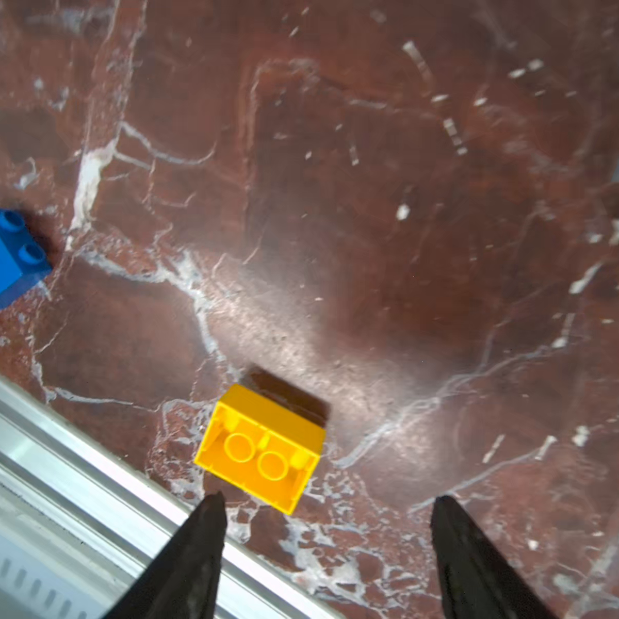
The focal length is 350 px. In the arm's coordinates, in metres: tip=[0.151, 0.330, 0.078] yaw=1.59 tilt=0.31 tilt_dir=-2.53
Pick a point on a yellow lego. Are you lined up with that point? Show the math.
Yellow lego: at (262, 445)
Going straight down, the gripper lands at: (347, 394)
Gap right in the image ≈ -0.033 m
Gap up in the image ≈ -0.015 m
Image right, in the arm's axes = (cos(yaw), sin(yaw)) = (cos(1.59), sin(1.59)) = (-0.019, 1.000)
Image up, in the arm's axes = (-sin(yaw), cos(yaw)) = (-1.000, -0.019)
Move = gap right × image right + gap up × image up = -0.033 × (-0.019, 1.000) + (-0.015) × (-1.000, -0.019) = (0.016, -0.033) m
Target = tip + move = (0.151, 0.330) + (0.016, -0.033) = (0.167, 0.297) m
Length of the move = √(0.016² + (-0.033)²) = 0.037 m
Lined up (within 0.02 m)? 0.037 ≥ 0.02, so no
